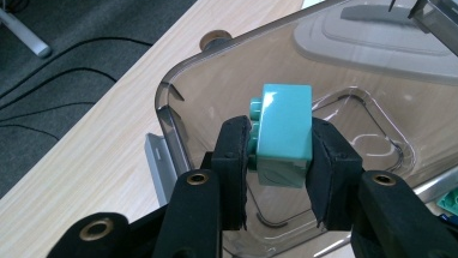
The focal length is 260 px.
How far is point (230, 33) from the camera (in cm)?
39.3
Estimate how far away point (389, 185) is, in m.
0.067
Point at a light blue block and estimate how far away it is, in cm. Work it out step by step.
Position in the image: (281, 111)
Edges: (280, 84), (280, 185)
Size in the image = 185 - 84 = 101 px
Real size ≈ 4.2 cm
Depth = focal length × real size / size in the image = 260 × 4.2 / 101 = 10.8 cm
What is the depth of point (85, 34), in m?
1.357
